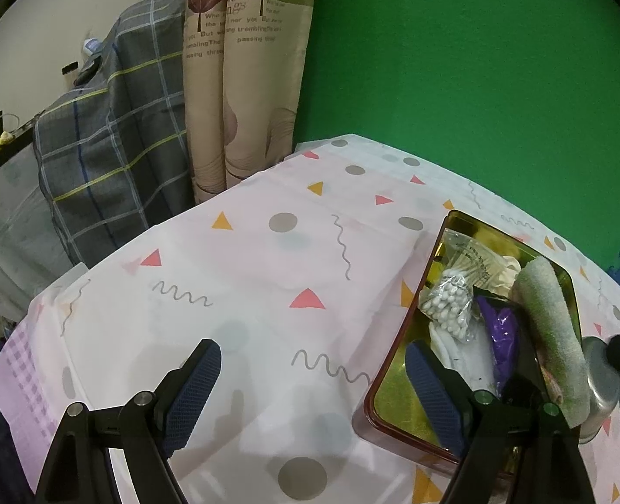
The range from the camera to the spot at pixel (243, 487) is 12 cm.
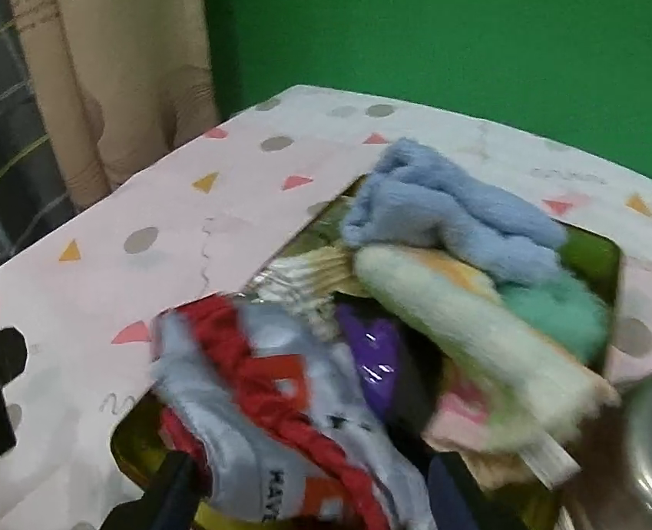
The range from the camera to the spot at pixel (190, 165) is 46 cm.
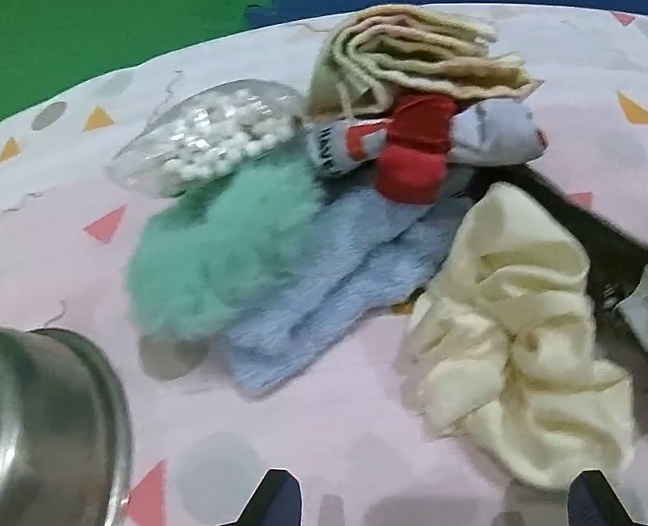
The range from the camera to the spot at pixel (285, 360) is 16 cm.
